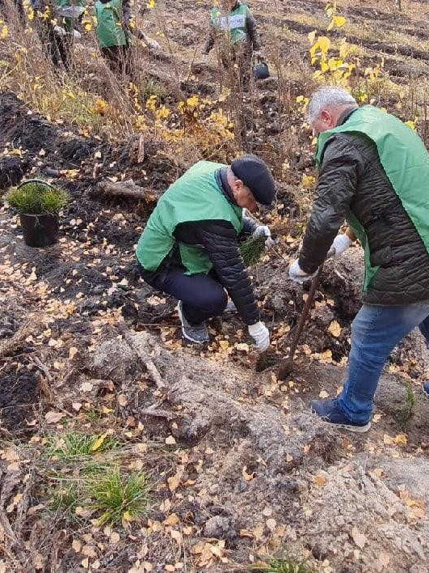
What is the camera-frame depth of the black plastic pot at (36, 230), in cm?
405.9
